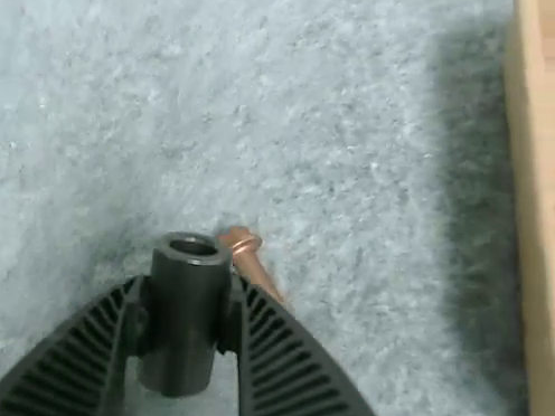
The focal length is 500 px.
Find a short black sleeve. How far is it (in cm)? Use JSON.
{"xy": [180, 346], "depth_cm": 11.1}
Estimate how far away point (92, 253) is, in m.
0.235
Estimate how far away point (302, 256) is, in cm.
20.4
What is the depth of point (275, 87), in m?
0.244
